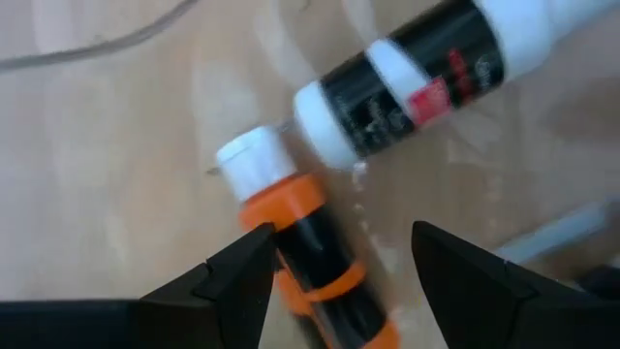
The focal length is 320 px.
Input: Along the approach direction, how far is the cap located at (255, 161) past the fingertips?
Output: approximately 0.014 m
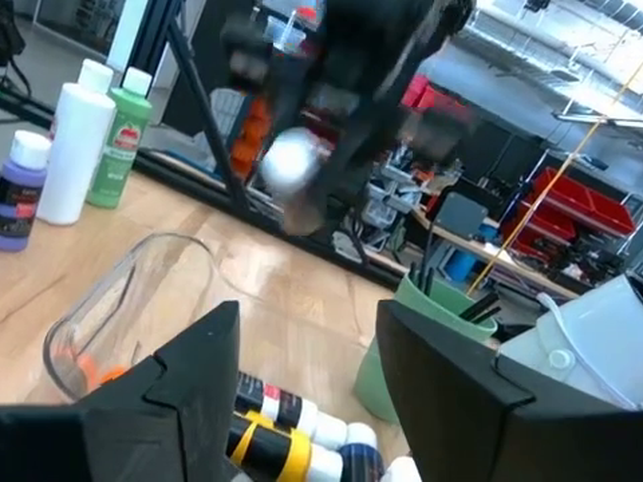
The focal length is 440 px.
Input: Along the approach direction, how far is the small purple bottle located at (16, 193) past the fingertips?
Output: approximately 0.244 m
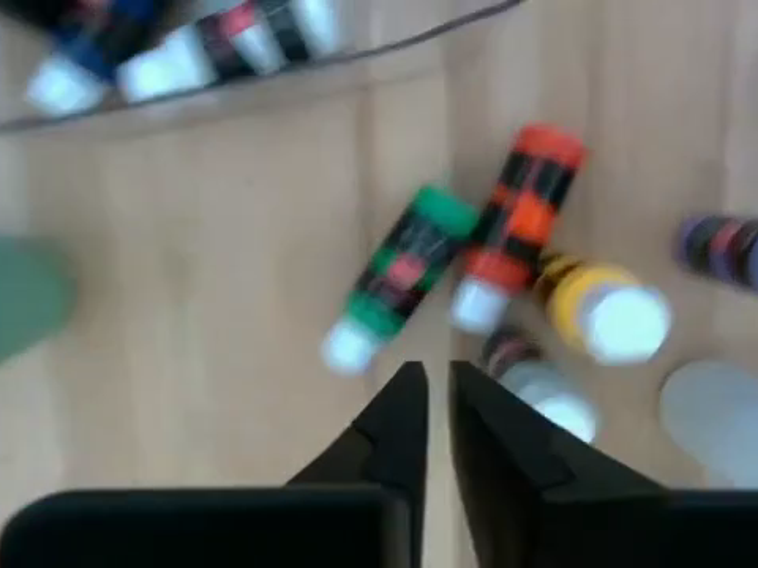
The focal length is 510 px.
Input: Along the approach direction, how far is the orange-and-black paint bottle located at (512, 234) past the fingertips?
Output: approximately 0.132 m
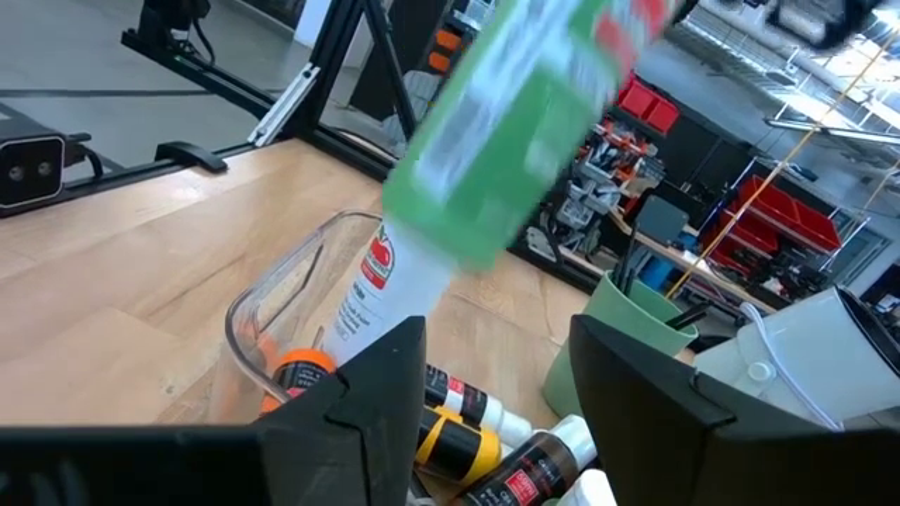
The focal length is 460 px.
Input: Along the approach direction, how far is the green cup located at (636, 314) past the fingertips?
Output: approximately 0.210 m
